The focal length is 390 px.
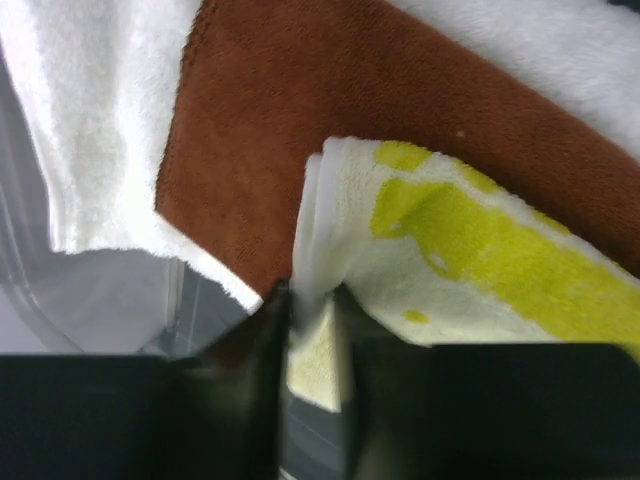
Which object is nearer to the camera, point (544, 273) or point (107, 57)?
point (544, 273)

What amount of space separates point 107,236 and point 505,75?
20.8cm

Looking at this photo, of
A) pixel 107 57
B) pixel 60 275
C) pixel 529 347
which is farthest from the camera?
pixel 60 275

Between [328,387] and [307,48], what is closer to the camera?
[307,48]

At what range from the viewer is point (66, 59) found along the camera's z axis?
14.2cm

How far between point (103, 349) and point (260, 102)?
1.116ft

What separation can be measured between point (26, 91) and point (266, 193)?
0.323 feet

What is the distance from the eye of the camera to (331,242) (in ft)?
0.399

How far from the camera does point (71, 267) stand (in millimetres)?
242

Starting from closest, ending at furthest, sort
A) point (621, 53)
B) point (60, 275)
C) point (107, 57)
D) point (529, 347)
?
point (529, 347), point (621, 53), point (107, 57), point (60, 275)

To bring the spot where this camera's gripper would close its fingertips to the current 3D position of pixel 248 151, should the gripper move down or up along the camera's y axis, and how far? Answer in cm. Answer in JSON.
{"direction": "up", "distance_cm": 5.2}

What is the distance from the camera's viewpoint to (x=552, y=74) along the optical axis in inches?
4.18

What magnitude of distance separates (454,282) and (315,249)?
0.043 metres

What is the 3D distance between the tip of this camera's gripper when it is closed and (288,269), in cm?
2.8

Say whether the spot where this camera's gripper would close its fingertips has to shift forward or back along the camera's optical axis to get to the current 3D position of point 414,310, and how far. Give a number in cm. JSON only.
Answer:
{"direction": "back", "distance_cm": 2.2}

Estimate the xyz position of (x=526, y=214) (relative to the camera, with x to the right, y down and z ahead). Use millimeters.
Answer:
(54, -7, 103)

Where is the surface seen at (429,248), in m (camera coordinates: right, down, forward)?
(0.032, 0.002, 0.117)

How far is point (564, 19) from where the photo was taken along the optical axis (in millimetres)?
104

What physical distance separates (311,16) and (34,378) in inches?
4.48

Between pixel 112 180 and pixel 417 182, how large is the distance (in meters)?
0.154

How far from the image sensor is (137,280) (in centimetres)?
33.8

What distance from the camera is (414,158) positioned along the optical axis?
0.355 ft

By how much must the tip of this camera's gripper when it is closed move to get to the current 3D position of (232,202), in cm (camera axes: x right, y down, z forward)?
(-3.4, -3.5, 1.6)

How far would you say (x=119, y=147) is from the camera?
180mm

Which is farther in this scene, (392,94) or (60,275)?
(60,275)

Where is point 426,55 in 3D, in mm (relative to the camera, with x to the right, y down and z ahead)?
(29, -52, 108)

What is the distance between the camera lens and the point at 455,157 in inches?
4.52
